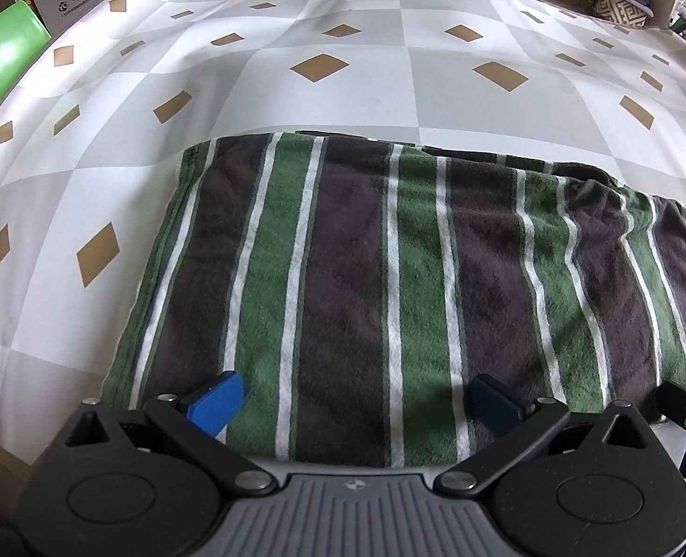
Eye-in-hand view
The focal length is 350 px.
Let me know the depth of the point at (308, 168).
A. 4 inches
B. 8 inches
B

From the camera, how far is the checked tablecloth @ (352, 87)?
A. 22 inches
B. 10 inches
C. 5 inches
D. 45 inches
B

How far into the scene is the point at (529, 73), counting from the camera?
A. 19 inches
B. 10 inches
B

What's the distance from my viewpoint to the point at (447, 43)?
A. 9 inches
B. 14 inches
B

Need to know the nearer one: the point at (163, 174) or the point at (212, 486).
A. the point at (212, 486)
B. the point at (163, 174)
A

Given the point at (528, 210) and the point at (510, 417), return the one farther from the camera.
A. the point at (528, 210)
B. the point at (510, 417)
A

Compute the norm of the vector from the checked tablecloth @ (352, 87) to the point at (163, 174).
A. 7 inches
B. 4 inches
A

